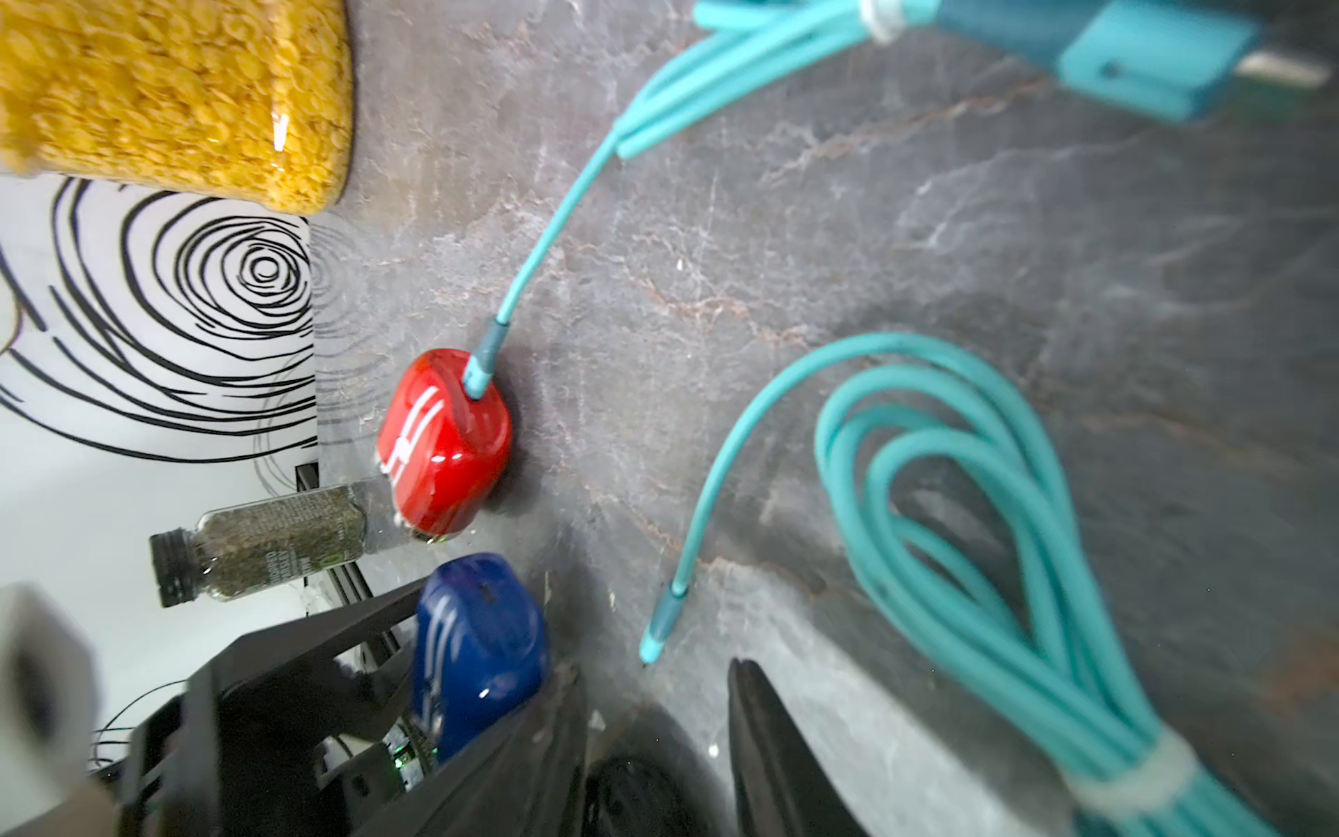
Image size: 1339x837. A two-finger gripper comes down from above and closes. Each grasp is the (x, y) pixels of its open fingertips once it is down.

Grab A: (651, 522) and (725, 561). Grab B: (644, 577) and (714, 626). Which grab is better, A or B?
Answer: B

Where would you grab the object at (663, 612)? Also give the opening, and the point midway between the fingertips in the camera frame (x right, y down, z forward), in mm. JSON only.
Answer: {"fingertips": [[641, 580], [718, 624]], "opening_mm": 28, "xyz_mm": [6, 48, 132]}

